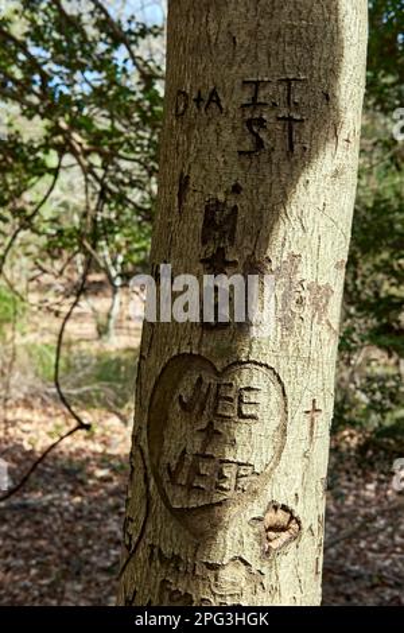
Quick one: is the carved heart at (214, 435) under 8.8cm wide?
=> no
Looking at the bark blemish at (280, 527), how wide is it?
=> Close to 5cm.
